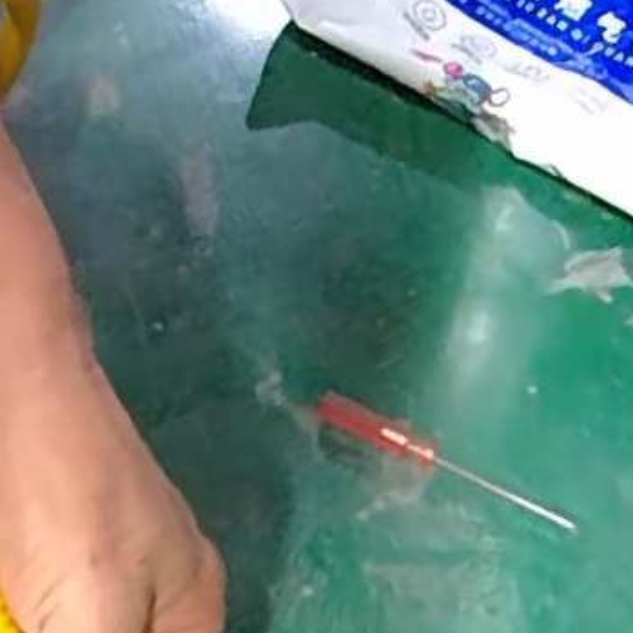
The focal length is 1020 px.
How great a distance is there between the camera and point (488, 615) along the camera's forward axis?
0.44 meters

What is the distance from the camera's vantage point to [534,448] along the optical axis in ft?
1.63

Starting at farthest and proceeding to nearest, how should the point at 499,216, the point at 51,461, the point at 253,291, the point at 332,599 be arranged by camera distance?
the point at 499,216 → the point at 253,291 → the point at 332,599 → the point at 51,461

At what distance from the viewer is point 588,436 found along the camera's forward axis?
499 mm

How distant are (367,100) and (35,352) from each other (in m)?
0.41

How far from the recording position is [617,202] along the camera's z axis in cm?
56.3

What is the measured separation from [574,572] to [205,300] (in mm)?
216

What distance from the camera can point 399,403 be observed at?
503 mm

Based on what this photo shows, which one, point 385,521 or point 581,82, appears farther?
point 581,82

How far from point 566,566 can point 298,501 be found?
12.0 cm

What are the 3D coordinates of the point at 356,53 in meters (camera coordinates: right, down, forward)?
(0.024, -0.160, 0.606)

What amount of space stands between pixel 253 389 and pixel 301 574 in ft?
0.31

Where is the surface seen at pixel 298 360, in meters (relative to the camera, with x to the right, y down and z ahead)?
(-0.009, 0.021, 0.511)

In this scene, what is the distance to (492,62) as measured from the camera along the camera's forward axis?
1.984 ft

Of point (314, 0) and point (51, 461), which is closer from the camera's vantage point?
point (51, 461)

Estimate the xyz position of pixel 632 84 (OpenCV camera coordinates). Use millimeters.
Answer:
(189, -139, 601)

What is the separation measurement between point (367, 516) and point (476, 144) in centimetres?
24.5

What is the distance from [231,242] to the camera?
1.791 feet

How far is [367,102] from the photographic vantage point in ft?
2.09

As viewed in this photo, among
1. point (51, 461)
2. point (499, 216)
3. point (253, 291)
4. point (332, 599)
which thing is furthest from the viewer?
point (499, 216)

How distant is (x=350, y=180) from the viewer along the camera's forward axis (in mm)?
595

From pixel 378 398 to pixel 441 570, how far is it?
88 millimetres

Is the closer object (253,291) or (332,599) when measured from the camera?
(332,599)
